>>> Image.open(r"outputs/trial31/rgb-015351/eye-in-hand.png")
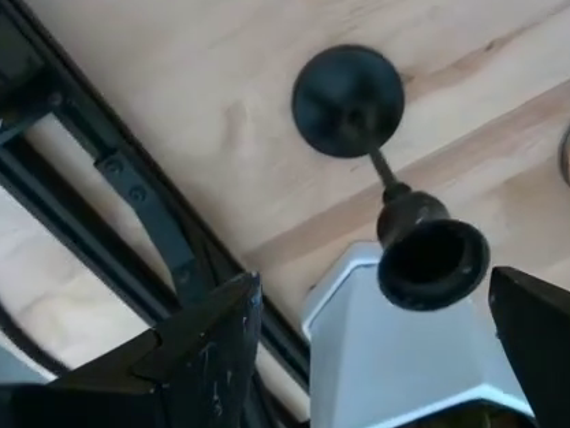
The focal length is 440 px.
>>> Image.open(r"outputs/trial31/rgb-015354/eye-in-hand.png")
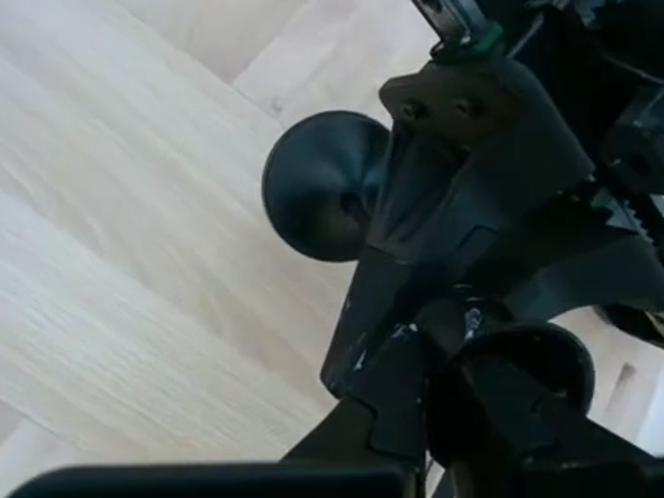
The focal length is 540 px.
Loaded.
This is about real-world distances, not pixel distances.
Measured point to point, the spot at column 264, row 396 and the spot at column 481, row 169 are 7.8 in apart.
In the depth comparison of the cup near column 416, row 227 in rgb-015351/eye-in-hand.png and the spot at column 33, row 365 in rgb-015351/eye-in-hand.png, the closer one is the cup near column 416, row 227 in rgb-015351/eye-in-hand.png.
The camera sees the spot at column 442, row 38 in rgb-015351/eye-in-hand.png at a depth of 9.8 in.
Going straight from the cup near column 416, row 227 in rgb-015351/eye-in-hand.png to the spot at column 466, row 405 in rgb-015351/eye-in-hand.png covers 5.3 in.
